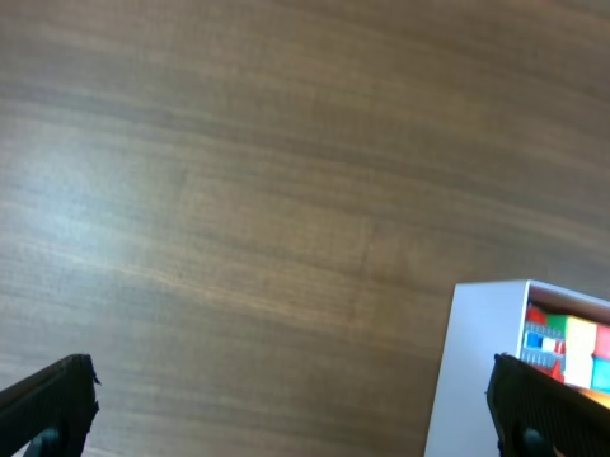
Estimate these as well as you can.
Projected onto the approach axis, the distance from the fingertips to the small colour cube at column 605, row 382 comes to 16 cm.
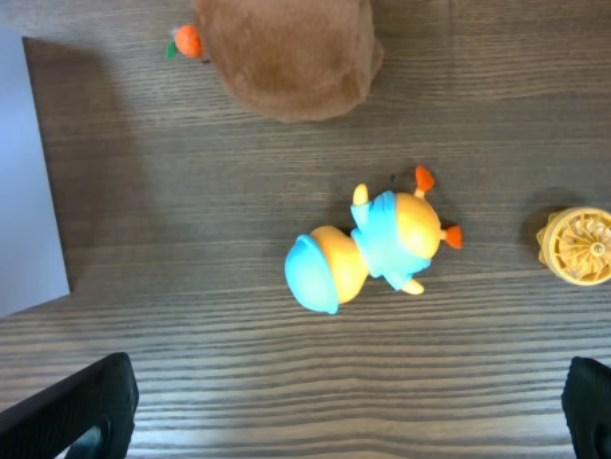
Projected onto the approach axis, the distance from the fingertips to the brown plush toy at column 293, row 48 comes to 16 cm.
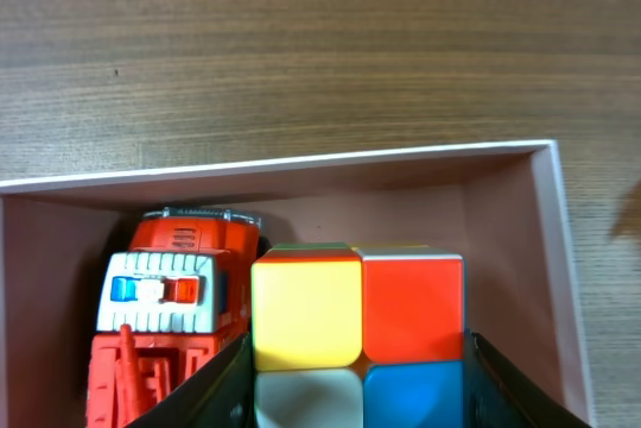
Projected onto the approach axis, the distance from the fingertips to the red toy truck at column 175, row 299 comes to 4 cm.
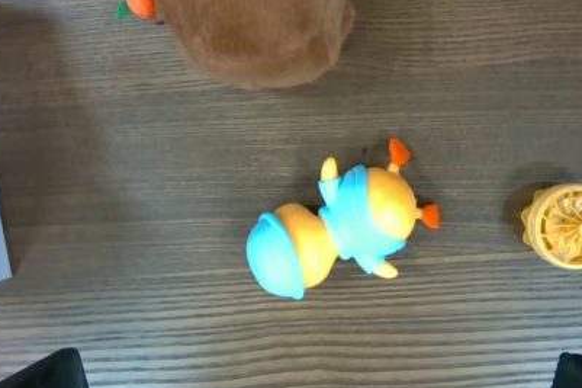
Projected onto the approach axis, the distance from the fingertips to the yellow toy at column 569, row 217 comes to 18 cm.
